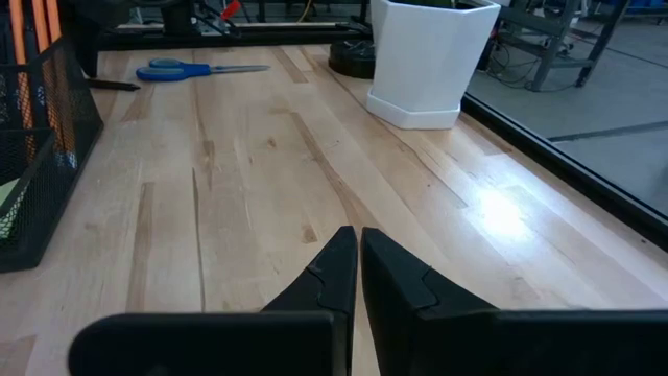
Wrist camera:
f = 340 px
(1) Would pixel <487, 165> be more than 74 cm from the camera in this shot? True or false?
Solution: False.
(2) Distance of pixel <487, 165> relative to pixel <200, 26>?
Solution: Approximately 57.4 cm.
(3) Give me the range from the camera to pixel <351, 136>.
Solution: Approximately 39.5 cm.
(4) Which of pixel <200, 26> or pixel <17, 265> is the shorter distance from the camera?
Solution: Pixel <17, 265>.
